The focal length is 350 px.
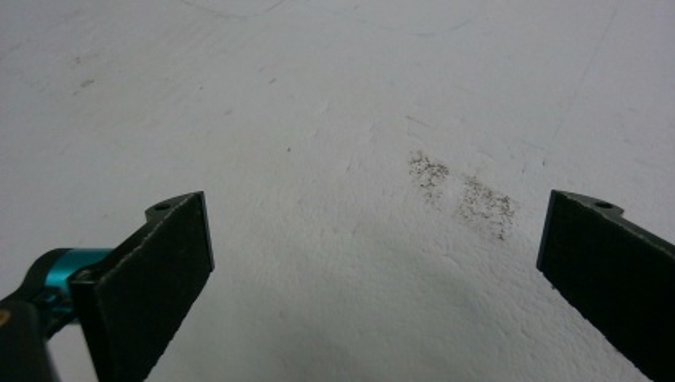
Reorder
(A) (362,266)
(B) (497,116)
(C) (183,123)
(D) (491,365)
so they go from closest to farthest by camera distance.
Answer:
(D) (491,365), (A) (362,266), (B) (497,116), (C) (183,123)

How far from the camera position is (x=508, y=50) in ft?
0.645

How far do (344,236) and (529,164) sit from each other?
0.290 feet

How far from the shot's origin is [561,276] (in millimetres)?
86

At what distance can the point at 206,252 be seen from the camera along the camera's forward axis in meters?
0.093

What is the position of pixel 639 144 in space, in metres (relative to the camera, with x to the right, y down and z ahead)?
(0.134, -0.021, 0.152)

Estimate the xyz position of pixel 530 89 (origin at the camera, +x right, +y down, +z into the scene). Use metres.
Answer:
(0.100, -0.052, 0.178)

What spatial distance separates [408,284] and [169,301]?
8.5 centimetres

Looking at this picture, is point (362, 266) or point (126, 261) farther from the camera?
point (362, 266)

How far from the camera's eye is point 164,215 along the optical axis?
0.254 ft

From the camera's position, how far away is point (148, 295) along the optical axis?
0.221 feet

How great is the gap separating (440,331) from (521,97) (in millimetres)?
125

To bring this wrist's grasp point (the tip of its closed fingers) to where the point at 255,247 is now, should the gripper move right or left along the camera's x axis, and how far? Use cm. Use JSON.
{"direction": "left", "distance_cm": 4.3}

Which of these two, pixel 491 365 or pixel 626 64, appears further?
pixel 626 64

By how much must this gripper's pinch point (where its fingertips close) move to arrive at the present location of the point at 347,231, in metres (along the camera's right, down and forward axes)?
(-0.004, 0.011, 0.033)

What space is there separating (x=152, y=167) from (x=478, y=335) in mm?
167

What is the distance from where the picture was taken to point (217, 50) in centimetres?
22.9

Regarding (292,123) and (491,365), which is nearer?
(491,365)

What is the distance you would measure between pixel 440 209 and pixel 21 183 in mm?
214

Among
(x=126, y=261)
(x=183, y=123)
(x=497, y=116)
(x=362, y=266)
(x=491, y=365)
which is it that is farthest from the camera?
(x=183, y=123)

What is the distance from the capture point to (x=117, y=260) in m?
0.061

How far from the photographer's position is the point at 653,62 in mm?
178

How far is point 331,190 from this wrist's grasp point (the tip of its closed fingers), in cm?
4.7

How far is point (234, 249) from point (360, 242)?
0.053m

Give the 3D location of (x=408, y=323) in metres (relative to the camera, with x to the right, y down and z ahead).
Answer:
(0.025, 0.047, 0.123)

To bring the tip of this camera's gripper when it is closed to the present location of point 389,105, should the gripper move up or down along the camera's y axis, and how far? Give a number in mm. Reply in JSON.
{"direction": "up", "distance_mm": 51}

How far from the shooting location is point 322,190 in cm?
15.8
